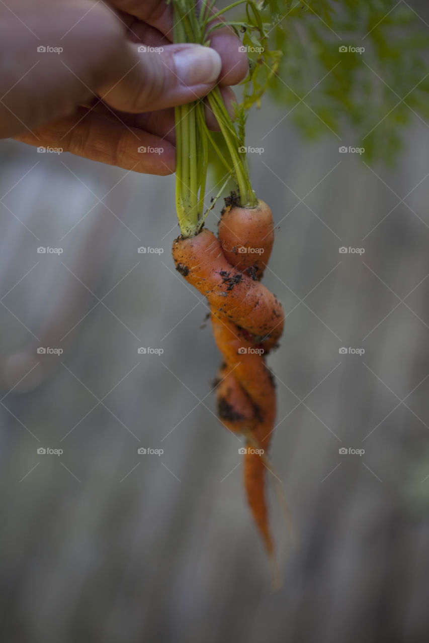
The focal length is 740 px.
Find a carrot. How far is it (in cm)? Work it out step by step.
Position in the image: (240, 335)
Opposite edges: (227, 209), (270, 558)
Apparent span = sqrt((270 - 227)**2 + (558 - 209)**2) = 352 px
Actual span ~ 11.0 cm
Distance from the camera = focal length * actual span / apparent span = 740 * 11.0 / 352 = 23.1 cm
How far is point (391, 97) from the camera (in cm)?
25.1
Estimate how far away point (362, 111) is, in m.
0.26
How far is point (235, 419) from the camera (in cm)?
26.5
